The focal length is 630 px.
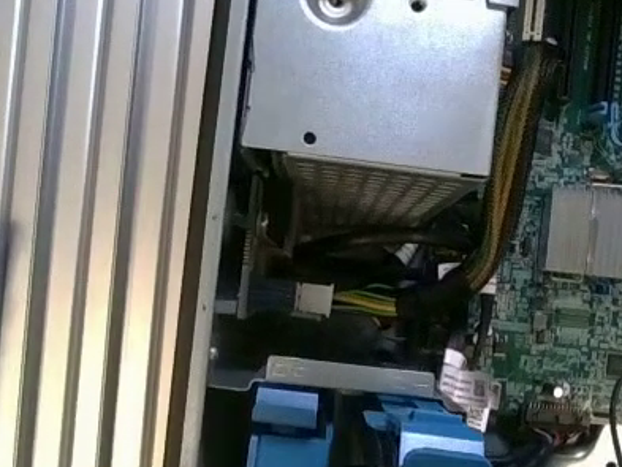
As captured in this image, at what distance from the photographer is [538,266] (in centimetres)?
29.5

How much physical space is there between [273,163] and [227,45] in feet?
0.11

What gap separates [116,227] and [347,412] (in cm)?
19.9

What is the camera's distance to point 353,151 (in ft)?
0.51

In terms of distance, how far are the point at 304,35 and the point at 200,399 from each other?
0.09m

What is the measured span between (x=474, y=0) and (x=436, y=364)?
139 mm

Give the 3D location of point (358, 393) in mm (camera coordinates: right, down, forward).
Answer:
(13, 44, 168)

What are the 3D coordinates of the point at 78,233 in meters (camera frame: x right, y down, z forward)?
(-0.118, 0.001, 0.330)

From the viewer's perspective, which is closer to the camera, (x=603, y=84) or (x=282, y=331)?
(x=282, y=331)

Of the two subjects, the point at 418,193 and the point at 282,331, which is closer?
the point at 418,193

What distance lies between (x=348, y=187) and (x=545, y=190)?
0.15 metres

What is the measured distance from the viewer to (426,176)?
6.47 inches

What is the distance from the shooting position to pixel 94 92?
0.34 m

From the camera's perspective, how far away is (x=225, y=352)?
17.4cm

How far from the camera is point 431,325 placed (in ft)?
0.79

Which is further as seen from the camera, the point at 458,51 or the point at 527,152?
the point at 527,152

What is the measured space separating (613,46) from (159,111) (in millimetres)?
230

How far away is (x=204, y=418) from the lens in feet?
0.53

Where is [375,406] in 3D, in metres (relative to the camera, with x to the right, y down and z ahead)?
(0.018, 0.049, 0.172)

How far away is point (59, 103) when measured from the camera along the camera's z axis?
0.34 metres

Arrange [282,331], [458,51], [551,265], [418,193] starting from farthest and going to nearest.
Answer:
1. [551,265]
2. [282,331]
3. [418,193]
4. [458,51]

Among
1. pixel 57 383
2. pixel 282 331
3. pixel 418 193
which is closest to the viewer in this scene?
pixel 418 193

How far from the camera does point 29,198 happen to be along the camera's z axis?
0.33 m
